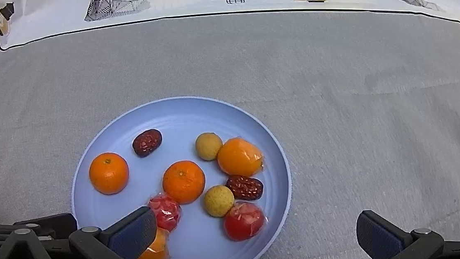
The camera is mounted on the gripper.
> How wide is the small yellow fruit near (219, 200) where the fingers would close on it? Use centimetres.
roughly 2.9 cm
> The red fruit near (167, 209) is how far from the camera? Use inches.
It's 9.6 in away.
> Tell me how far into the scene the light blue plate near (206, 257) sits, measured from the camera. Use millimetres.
244 mm or so.
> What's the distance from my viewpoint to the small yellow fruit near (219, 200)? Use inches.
Estimated at 10.2 in.
